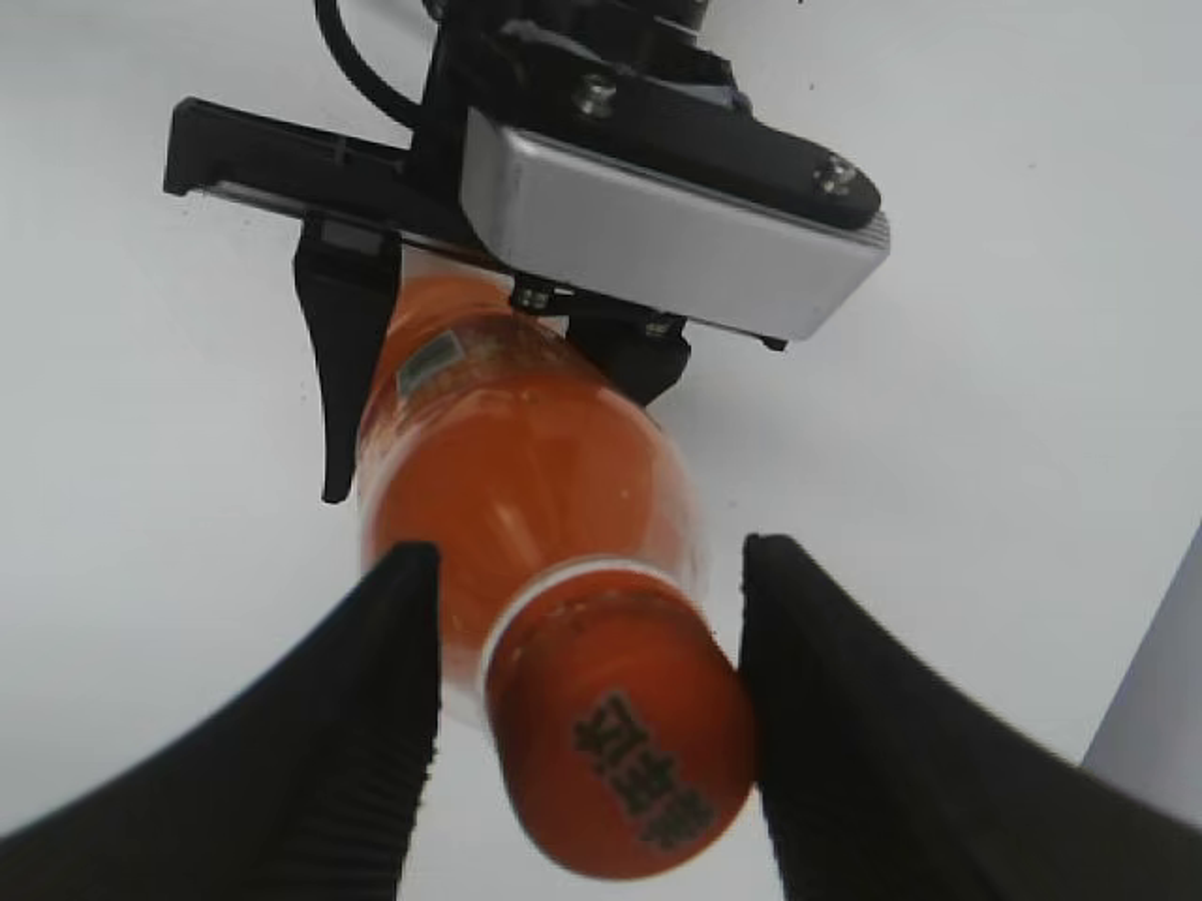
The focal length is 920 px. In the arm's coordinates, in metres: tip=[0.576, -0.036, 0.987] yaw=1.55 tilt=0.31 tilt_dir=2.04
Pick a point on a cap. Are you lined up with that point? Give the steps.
Cap: pixel (631, 742)
Going straight down, the gripper lands at: (596, 608)
Error right in the picture ≈ -0.007 m, after correcting for the viewing angle (in raw pixels, the point is right of the landing spot)
Error up in the picture ≈ 0.004 m
Picture right, in the arm's axes = (cos(yaw), sin(yaw)) = (cos(1.55), sin(1.55)) = (0.021, 1.000)
Picture up, in the arm's axes = (-sin(yaw), cos(yaw)) = (-1.000, 0.021)
Move = error right × picture right + error up × picture up = -0.007 × (0.021, 1.000) + 0.004 × (-1.000, 0.021) = (-0.004, -0.007) m
Target = tip + move = (0.576, -0.036) + (-0.004, -0.007) = (0.572, -0.043) m
Length of the move = √((-0.004)² + (-0.007)²) = 0.008 m
Lined up (within 0.02 m)? 0.008 < 0.02, so yes
